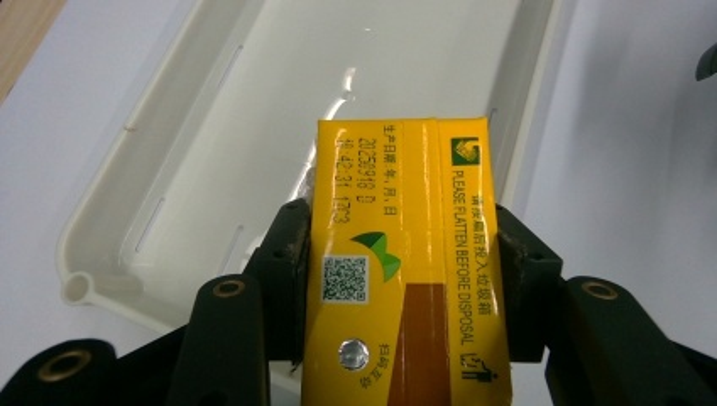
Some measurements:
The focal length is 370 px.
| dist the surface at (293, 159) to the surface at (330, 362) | 6.5 inches. |
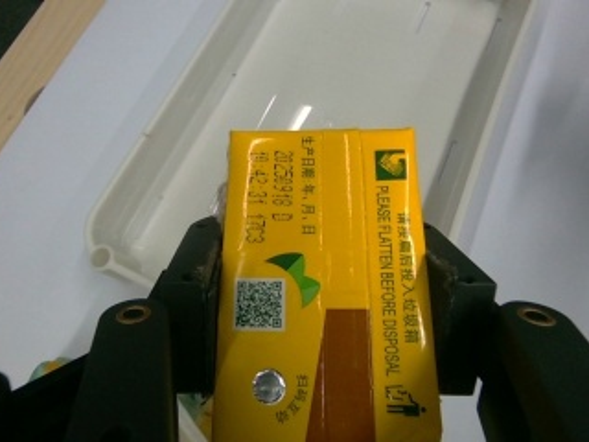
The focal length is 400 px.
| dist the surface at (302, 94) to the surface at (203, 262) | 9.9 inches. |
